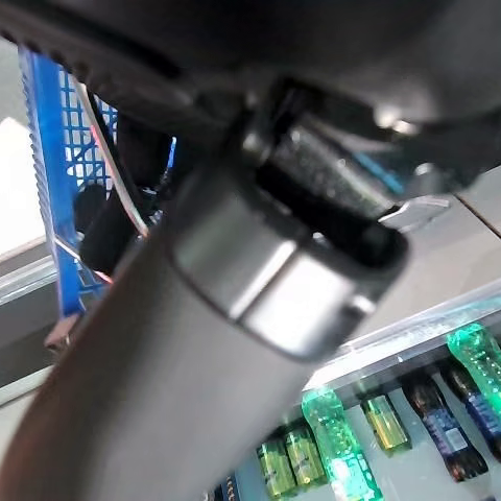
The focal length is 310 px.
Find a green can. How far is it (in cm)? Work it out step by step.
Pixel: (275, 463)
Edges: (263, 473), (289, 465)
Apparent size = √((289 − 263)² + (473 − 465)²) = 27 px
True size ≈ 5.1 cm
Depth = focal length × true size / apparent size = 310 × 5.1 / 27 = 58.6 cm
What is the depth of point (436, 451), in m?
0.573
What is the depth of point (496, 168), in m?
0.800
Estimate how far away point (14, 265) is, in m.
0.750
